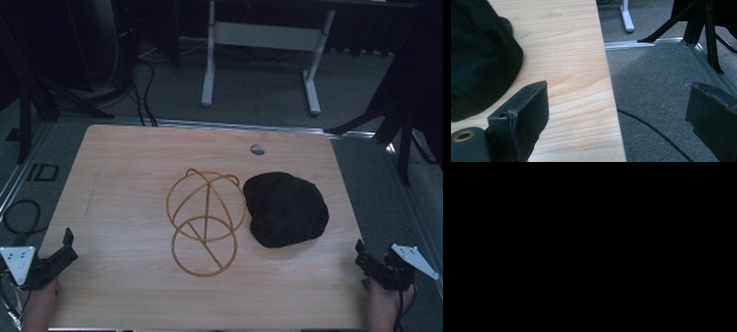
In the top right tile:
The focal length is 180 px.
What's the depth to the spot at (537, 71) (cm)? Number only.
19.6

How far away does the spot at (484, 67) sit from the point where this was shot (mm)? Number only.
152

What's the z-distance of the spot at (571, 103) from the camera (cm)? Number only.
16.0

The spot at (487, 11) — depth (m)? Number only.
0.167

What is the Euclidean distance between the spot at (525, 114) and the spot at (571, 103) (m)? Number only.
0.090

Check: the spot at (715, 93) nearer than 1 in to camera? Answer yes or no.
no

